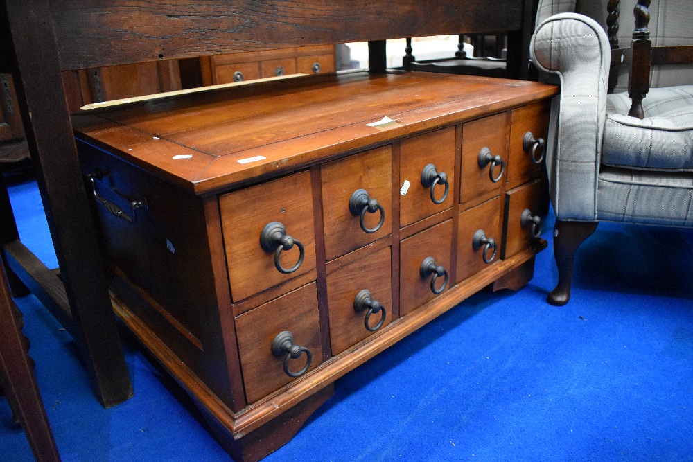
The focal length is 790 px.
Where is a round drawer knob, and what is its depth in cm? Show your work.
Location: (280, 244)
Edge pixels: (266, 224), (297, 269)
Size in the image = √((297 − 266)² + (269 − 224)²) = 55 px
Real size ≈ 8.3 cm
Depth = focal length × real size ÷ size in the image = 790 × 8.3 ÷ 55 = 119.2 cm
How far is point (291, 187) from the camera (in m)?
1.226
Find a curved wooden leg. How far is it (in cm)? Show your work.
Location: (567, 255)
Edge pixels: (556, 305), (575, 221)
Size in the image = √((575 − 556)² + (305 − 221)²) = 86 px
Real size ≈ 18.7 cm
Depth = focal length × real size ÷ size in the image = 790 × 18.7 ÷ 86 = 171.8 cm
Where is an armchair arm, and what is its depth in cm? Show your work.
Location: (575, 109)
Edge pixels: (571, 13), (577, 219)
Size in the image = √((577 − 571)² + (219 − 13)²) = 206 px
Real size ≈ 41.5 cm
Depth = focal length × real size ÷ size in the image = 790 × 41.5 ÷ 206 = 159.2 cm
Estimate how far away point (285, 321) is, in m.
1.296
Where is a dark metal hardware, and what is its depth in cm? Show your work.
Location: (111, 204)
Edge pixels: (86, 176), (136, 215)
Size in the image = √((136 − 86)² + (215 − 176)²) = 63 px
Real size ≈ 10.8 cm
Depth = focal length × real size ÷ size in the image = 790 × 10.8 ÷ 63 = 135.4 cm
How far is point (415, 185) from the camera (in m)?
1.425
